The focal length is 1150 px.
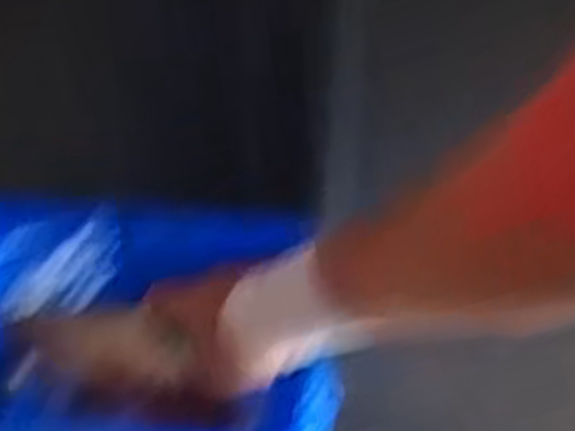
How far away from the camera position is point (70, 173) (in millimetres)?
1586

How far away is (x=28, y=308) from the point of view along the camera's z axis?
1.076 metres

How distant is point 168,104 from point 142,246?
1.408 feet

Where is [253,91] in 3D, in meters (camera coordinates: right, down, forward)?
(-0.045, -0.165, 1.529)

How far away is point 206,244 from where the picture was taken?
1119 millimetres

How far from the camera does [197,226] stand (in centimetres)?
111.2

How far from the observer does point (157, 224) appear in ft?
3.580

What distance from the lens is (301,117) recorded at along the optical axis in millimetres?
1579

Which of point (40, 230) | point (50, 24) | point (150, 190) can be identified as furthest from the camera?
point (150, 190)

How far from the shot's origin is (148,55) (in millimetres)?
1402

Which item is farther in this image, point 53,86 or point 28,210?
point 53,86

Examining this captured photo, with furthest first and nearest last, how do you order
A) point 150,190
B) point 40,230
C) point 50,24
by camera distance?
point 150,190, point 50,24, point 40,230

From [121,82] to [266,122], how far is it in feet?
0.798

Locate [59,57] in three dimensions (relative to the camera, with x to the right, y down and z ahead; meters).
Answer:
(-0.271, -0.188, 1.351)

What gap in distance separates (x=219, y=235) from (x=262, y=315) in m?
0.447

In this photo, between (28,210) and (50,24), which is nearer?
(28,210)

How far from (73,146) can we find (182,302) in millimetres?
785

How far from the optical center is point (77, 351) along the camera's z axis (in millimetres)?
890

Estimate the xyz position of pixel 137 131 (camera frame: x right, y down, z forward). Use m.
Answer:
(-0.201, -0.112, 1.530)

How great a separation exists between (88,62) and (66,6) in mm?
124

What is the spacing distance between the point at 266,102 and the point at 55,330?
730mm

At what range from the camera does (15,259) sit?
1.072m
